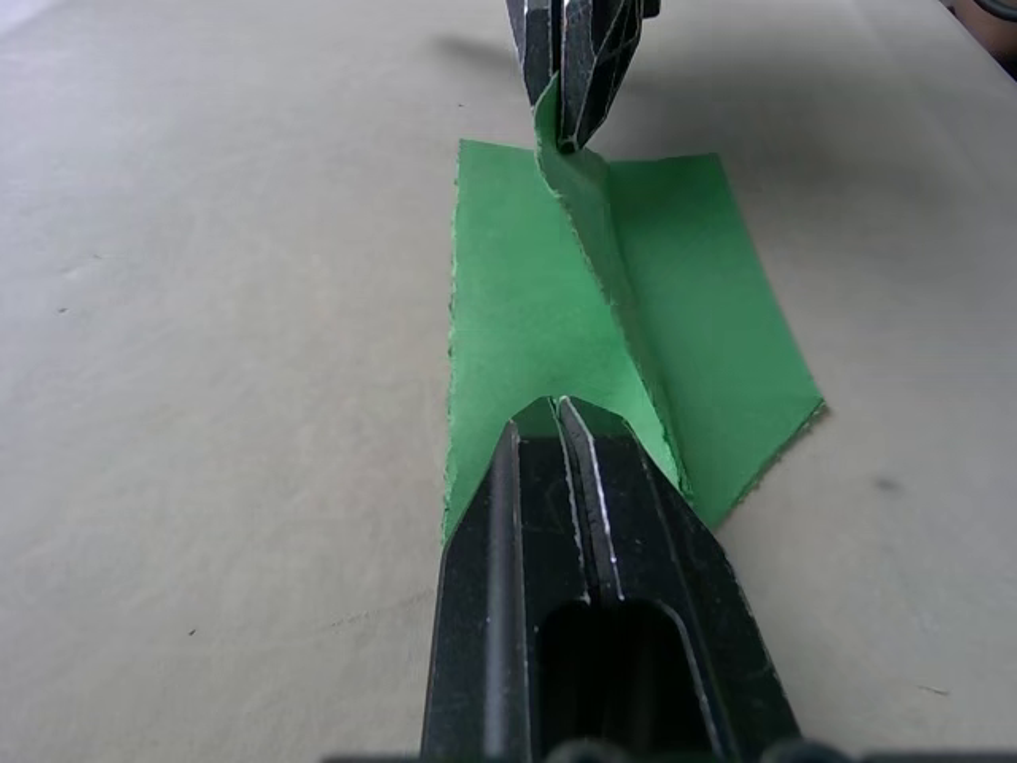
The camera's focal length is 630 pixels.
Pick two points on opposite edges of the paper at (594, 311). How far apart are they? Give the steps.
Physical size ≈ 6.9 cm
Endpoints: (452, 308), (783, 317)
Size in pixels = √((783 - 452)² + (317 - 308)²) = 331 px
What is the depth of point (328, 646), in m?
0.082
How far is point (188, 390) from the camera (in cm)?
10.3
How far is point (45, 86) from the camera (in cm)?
15.7
